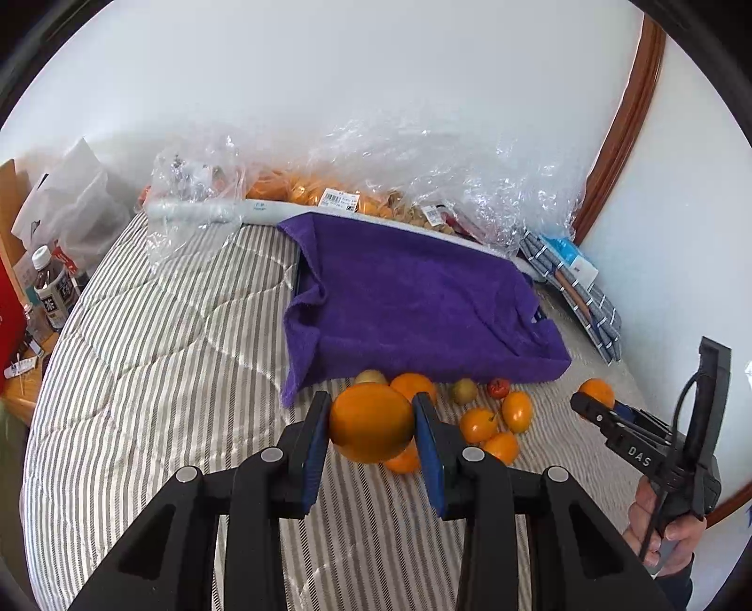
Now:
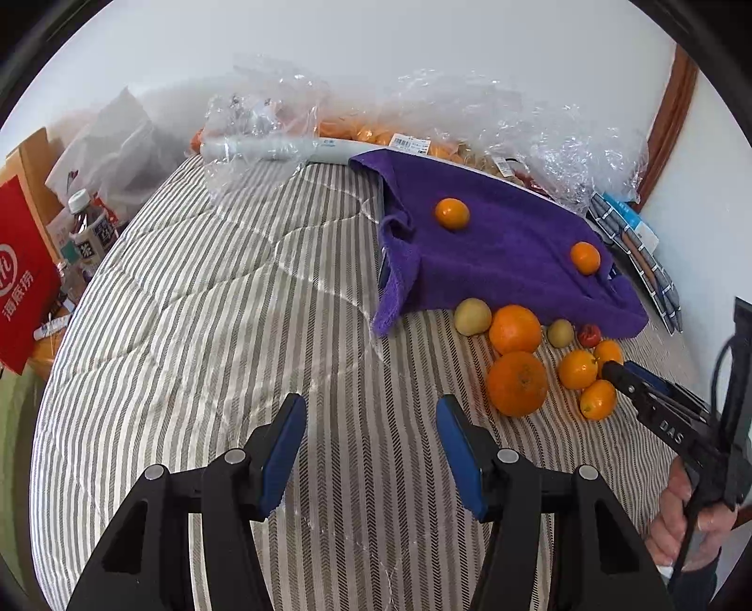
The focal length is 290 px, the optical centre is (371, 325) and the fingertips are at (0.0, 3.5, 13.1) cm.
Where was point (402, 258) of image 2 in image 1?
[300, 344]
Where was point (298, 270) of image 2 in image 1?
[223, 346]
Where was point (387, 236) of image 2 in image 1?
[288, 324]
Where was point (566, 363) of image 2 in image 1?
[465, 420]
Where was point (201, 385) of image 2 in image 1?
[151, 446]
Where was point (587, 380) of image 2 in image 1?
[486, 435]
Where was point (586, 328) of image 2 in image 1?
[495, 381]
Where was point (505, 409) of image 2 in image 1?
[394, 467]
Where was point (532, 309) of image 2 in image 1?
[429, 375]
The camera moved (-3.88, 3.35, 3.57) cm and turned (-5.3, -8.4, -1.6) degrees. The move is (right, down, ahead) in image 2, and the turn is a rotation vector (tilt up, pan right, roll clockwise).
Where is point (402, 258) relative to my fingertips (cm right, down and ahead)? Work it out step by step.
Same point in image 1: (300, 344)
Lens distortion: small
Without the rotation = (300, 344) rotated by (5.3, 8.4, 1.6) degrees = (344, 316)
Parallax in x = 344 - 402 = -58 px
Pixels from centre = 344 - 371 = -27 px
Depth = (focal length × move right - pixels from centre × move ahead) / parallax = (290 × (-3.88) - (-27) × 3.57) / (-58) = (-1125.2 - (-96.39)) / (-58) = -1028.81 / (-58) = 17.7 cm
Right of the camera ≈ 1.9 cm
Down from the camera ≈ -4.3 cm
Offset = (right, down, depth) - fingertips = (1.9, -4.3, 17.7) - (0.0, 3.5, 13.1) = (1.9, -7.8, 4.6) cm
If I closed now, would that point be between the fingertips? no
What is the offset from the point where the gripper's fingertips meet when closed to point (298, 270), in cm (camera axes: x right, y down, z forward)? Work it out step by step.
Same point in image 1: (223, 346)
Lens distortion: too large to triangulate
Depth ≈ 20.7 cm
Right of the camera ≈ -5.4 cm
Down from the camera ≈ -4.1 cm
Offset = (right, down, depth) - fingertips = (-5.4, -4.1, 20.7) - (0.0, 3.5, 13.1) = (-5.4, -7.6, 7.6) cm
If I closed now, would that point be between the fingertips? no
